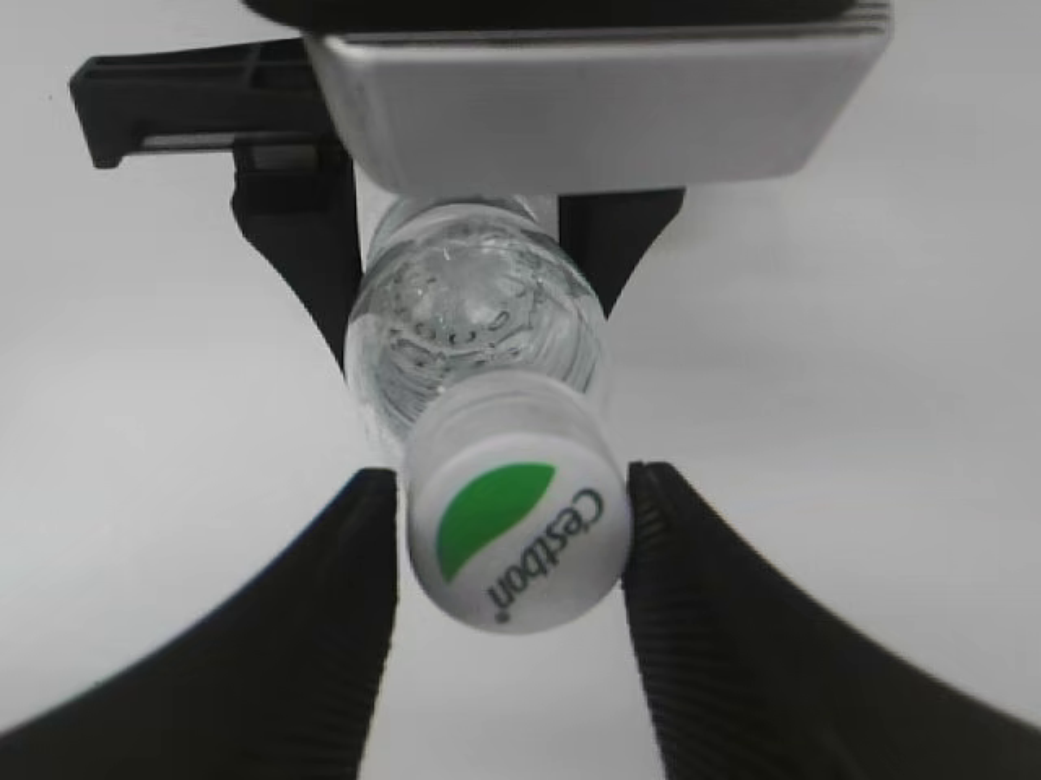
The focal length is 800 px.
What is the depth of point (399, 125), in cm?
9.7
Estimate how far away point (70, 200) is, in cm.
24.8
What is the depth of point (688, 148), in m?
0.105
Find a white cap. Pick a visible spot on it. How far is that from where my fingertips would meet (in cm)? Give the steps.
Where the fingertips would meet: at (517, 528), depth ≈ 12.1 cm
White cap: at (518, 499), depth ≈ 10.4 cm
Forward = object depth - fingertip depth = 10.4 - 12.1 = -1.7 cm
Right of the fingertips ≈ 0.0 cm
Down from the fingertips ≈ -0.7 cm
Distance = √(forward² + right² + down²) = √((-1.7)² + 0.0² + (-0.7)²) = 1.8 cm
